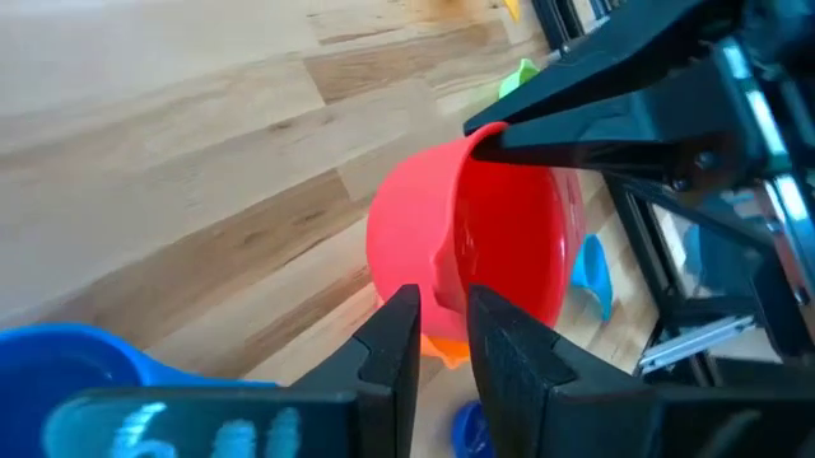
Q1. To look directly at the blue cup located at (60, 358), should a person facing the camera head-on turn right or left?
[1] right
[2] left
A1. 1

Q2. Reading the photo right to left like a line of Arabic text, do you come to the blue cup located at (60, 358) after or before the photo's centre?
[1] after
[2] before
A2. 1

